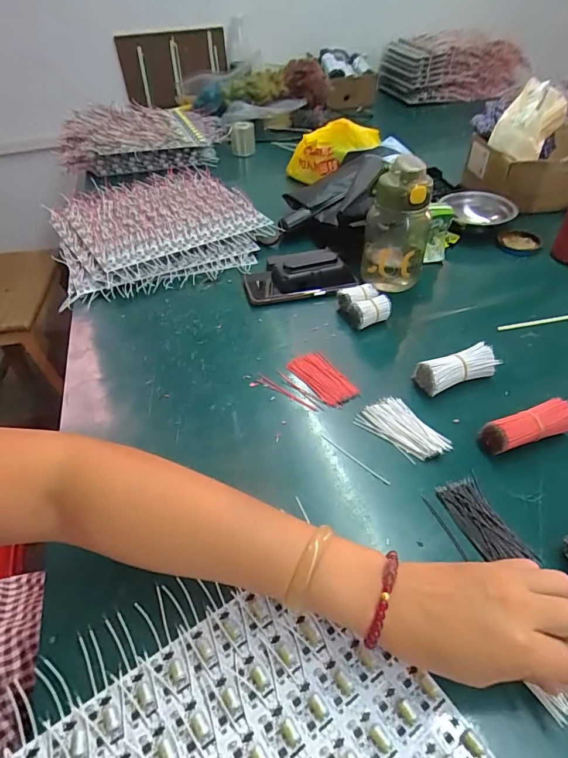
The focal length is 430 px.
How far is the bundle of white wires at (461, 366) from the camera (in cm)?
48.7
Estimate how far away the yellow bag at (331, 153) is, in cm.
84.8
